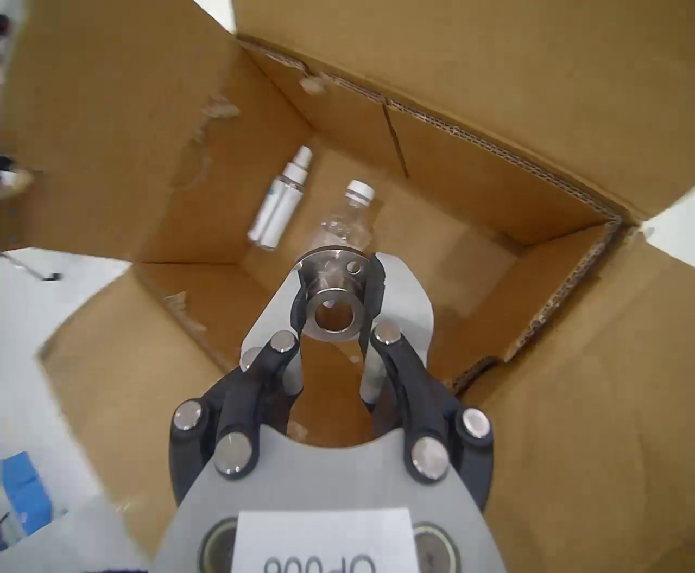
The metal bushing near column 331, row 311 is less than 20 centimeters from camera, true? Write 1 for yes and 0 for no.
1
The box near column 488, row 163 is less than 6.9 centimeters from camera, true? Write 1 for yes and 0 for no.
0
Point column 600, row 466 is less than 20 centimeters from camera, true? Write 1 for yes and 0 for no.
1
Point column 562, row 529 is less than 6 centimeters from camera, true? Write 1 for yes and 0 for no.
0
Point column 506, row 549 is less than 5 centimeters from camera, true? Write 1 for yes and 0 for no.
0
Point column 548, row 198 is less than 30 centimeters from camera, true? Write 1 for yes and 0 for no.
1
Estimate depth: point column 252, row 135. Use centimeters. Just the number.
27.3
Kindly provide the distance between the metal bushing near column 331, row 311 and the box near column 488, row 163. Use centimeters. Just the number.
12.7
